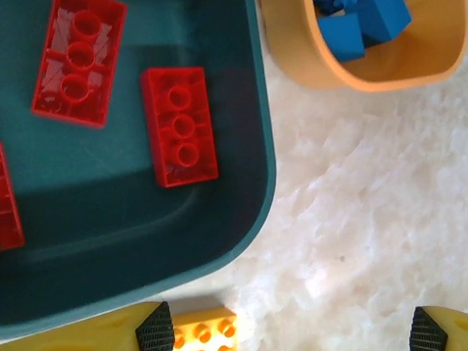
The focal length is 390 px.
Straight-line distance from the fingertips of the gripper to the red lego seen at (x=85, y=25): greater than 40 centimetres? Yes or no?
No
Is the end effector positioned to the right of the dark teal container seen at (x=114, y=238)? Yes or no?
Yes
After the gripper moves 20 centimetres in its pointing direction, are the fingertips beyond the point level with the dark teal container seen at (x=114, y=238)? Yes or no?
Yes
